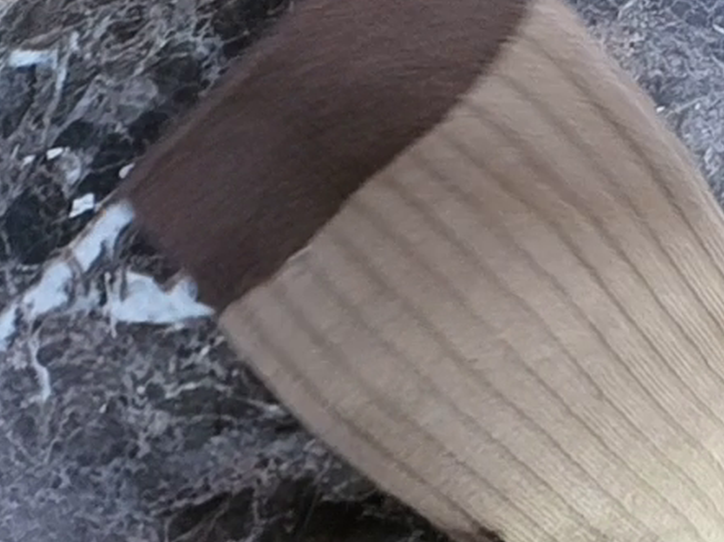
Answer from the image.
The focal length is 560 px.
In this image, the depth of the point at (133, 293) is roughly 94 millimeters.
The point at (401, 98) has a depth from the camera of 94 millimeters.
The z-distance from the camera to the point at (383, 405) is 94 millimeters.
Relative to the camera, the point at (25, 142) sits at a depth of 92 millimeters.
